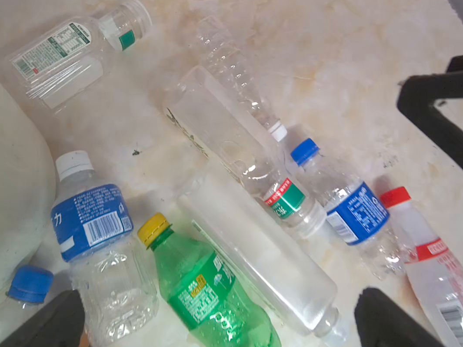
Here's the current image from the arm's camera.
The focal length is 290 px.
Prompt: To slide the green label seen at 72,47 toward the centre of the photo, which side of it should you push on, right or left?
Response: left

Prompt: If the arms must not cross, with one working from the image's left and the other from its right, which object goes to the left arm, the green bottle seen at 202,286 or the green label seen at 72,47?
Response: the green label

